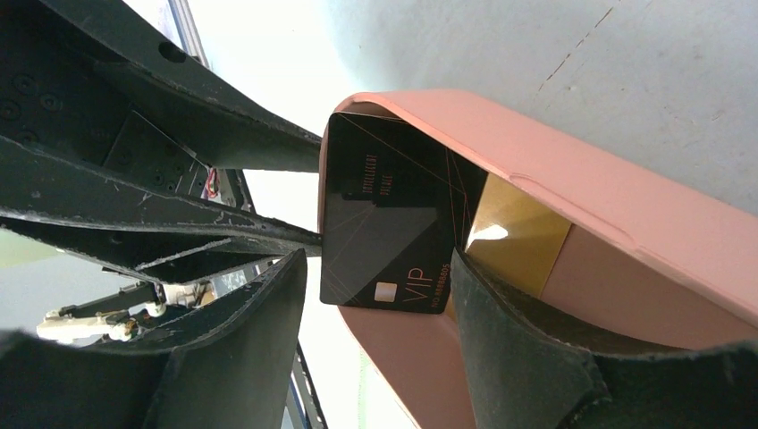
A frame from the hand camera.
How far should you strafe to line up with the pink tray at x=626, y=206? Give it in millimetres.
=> 48 millimetres right
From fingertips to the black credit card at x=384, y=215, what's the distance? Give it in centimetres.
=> roughly 2 centimetres
